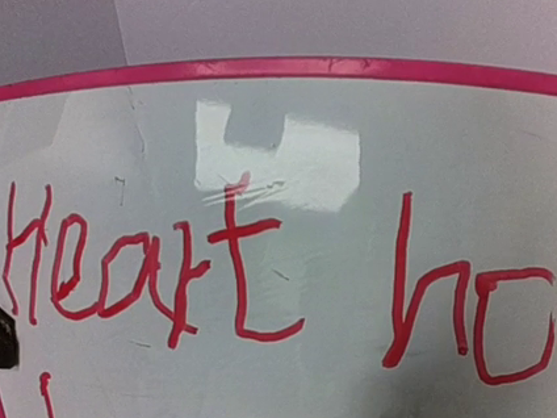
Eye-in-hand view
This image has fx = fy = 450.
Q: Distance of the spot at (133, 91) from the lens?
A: 13.1 cm.
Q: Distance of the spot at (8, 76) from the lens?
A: 57.1 cm.
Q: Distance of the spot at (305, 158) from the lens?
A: 12.0 cm.
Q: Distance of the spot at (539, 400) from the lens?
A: 11.0 cm.
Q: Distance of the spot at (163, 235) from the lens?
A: 13.3 cm.
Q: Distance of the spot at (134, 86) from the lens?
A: 13.0 cm.
